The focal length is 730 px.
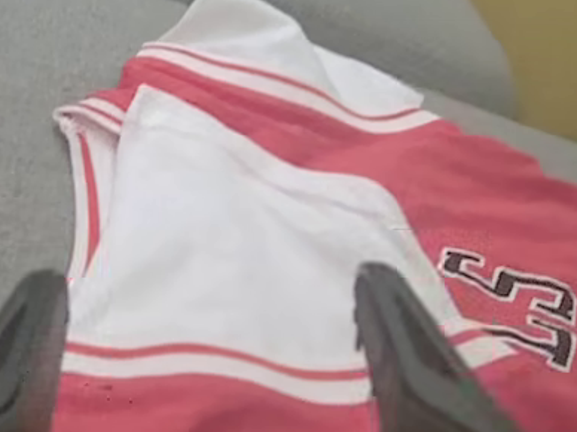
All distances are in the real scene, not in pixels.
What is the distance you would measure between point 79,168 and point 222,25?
11.8 cm

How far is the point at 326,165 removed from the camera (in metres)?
0.305

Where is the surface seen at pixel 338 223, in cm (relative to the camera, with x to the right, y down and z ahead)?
(1.6, 0.3, 25.1)

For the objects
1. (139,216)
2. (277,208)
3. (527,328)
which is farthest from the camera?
(527,328)

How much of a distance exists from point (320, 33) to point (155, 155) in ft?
1.295

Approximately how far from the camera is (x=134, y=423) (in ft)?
0.529

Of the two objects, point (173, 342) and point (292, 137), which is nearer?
point (173, 342)

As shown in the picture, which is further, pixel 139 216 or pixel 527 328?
pixel 527 328

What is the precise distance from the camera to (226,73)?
312mm

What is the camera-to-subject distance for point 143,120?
0.255 metres

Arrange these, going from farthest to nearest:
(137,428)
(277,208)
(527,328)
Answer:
1. (527,328)
2. (277,208)
3. (137,428)

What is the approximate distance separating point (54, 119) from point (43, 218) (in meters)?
0.054

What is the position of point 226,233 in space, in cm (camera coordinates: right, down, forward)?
(-2.0, 0.6, 23.3)

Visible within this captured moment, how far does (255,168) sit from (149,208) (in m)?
0.048

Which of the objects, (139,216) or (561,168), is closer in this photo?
(139,216)

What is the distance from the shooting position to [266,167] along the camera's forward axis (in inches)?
10.43

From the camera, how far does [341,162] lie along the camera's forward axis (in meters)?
0.311

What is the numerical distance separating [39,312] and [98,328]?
3.70 inches

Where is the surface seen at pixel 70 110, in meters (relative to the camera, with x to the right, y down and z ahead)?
(-0.080, -0.039, 0.260)

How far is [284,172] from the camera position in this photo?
10.43 inches

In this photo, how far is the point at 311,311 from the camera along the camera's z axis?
22.9cm

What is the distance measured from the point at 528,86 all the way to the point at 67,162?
0.641 m

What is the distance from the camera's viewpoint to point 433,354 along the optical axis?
8.9cm
